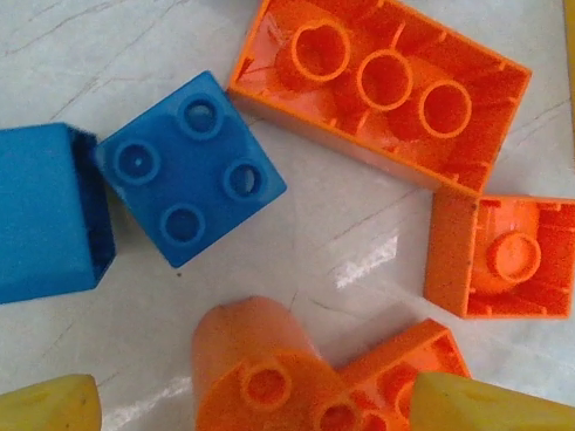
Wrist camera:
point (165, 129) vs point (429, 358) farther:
Point (429, 358).
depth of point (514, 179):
0.139 metres.
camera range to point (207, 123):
0.097 metres.
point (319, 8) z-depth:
0.114 metres.
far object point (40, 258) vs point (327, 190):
Point (327, 190).
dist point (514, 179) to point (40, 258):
0.127 metres.
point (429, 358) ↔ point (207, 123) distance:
0.089 metres.
